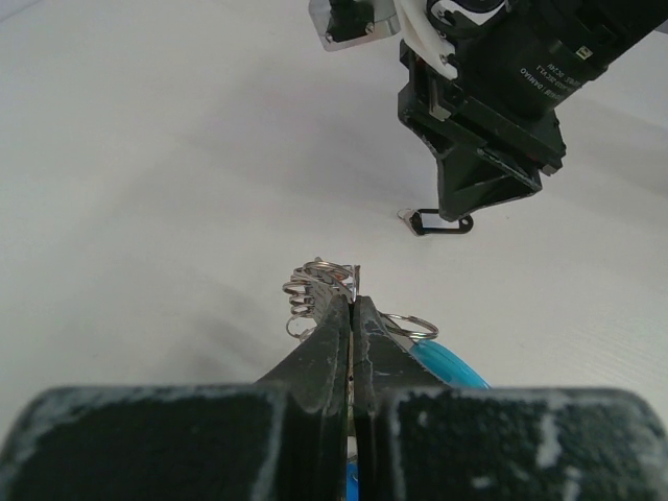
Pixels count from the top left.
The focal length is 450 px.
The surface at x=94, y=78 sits 17.5 inches from the camera.
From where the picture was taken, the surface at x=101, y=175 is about 14.7 inches away.
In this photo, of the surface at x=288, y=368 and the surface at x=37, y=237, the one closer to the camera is the surface at x=288, y=368.
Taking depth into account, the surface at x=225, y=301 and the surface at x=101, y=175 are 6.4 inches apart.
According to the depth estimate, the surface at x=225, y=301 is 12.1 inches from the camera.
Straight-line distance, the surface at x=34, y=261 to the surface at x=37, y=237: 0.9 inches.
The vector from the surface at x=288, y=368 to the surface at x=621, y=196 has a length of 15.1 inches.
